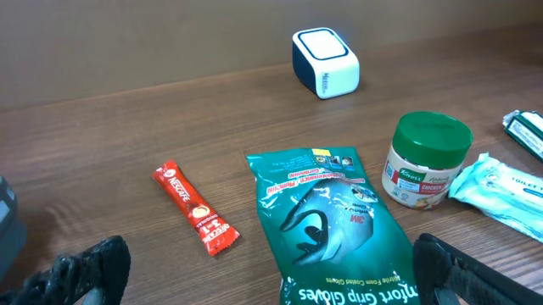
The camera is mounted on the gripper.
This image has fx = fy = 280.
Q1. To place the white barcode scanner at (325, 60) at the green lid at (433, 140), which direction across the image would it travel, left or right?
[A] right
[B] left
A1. A

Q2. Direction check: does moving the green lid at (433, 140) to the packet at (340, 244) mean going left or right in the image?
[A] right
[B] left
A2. B

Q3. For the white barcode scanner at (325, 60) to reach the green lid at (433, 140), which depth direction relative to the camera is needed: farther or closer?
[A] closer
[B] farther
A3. A

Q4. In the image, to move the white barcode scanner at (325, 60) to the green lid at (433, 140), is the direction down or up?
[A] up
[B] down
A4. B

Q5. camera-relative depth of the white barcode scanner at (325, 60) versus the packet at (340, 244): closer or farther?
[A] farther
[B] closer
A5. A

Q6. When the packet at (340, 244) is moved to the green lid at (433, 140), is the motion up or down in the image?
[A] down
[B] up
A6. B

